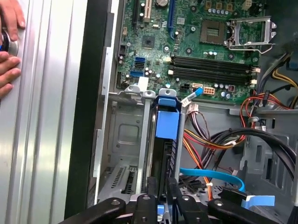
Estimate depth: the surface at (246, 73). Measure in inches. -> 12.6 inches
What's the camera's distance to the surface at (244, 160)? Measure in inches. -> 11.1 inches
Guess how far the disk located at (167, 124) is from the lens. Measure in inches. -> 7.2 inches
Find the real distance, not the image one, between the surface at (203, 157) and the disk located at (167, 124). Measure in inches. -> 5.0 inches
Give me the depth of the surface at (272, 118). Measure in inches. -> 10.9 inches
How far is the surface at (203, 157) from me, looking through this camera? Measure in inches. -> 10.9 inches
